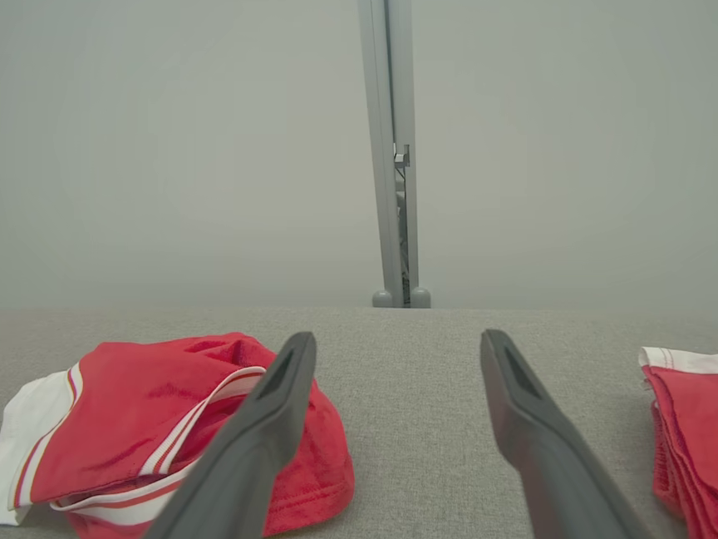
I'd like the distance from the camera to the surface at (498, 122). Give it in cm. The surface at (498, 122) sits about 63.5 centimeters away.
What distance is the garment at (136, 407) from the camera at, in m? Roughly 0.268 meters from the viewpoint.
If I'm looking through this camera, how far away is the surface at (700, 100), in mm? Depth: 557 millimeters.
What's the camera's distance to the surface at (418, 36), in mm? 617 millimeters from the camera.
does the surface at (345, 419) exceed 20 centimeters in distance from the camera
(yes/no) yes
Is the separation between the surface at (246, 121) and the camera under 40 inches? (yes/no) yes
